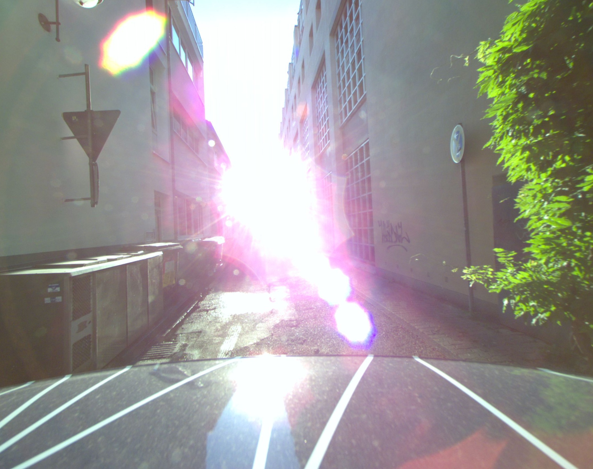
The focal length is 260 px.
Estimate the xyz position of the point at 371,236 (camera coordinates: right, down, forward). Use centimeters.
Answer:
(261, 5, 924)

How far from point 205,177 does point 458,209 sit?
10.8 m

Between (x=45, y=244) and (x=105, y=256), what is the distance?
1275mm

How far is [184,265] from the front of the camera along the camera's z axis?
8.66 m

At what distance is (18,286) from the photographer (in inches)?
106

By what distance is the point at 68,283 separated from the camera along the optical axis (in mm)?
2789

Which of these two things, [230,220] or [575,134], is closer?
[575,134]

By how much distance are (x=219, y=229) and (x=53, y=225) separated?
12.8 meters

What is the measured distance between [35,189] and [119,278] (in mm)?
1557

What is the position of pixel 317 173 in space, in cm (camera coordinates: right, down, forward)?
(123, -374, 1586)

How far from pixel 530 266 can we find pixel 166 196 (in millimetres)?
7847

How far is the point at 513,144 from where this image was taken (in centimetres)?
199

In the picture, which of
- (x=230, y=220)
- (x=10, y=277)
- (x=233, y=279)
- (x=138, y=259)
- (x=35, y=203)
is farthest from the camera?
(x=230, y=220)

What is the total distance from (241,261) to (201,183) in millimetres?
5419

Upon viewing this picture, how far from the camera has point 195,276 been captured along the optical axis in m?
8.61

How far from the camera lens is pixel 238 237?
84.0 ft

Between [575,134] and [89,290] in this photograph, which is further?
[89,290]

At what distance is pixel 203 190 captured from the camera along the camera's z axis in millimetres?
11973

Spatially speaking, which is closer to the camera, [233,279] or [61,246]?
[61,246]

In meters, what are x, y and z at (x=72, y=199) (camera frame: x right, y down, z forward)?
(-3.44, -0.53, 3.76)

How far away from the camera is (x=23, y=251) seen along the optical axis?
2957 mm

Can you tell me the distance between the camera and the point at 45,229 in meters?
3.26

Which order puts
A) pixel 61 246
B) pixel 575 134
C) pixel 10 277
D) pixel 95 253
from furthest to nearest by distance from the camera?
pixel 95 253, pixel 61 246, pixel 10 277, pixel 575 134
